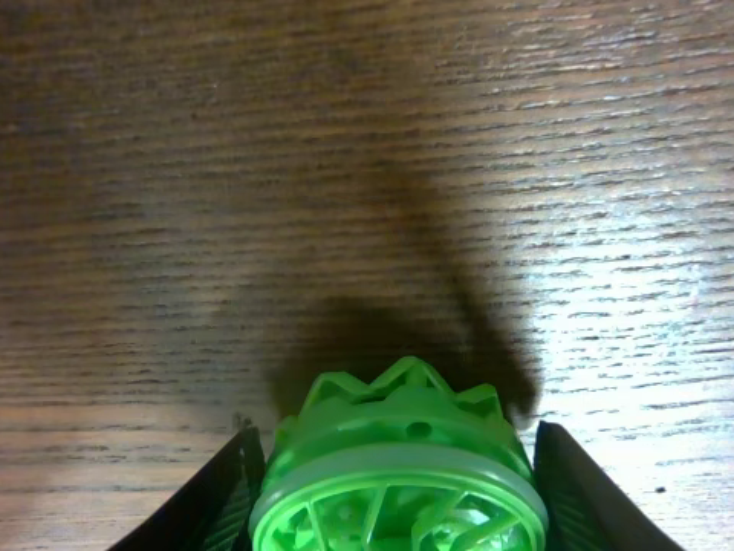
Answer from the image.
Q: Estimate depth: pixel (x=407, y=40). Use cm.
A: Somewhere near 6.5 centimetres.
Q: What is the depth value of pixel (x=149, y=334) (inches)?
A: 3.6 inches from the camera.
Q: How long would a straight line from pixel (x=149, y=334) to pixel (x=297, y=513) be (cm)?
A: 4.2 centimetres or so.
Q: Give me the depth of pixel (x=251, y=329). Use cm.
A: About 9.1 centimetres from the camera.
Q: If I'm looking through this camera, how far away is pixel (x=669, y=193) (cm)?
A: I'd say 7.5 centimetres.
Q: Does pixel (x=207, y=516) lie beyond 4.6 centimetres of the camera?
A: yes
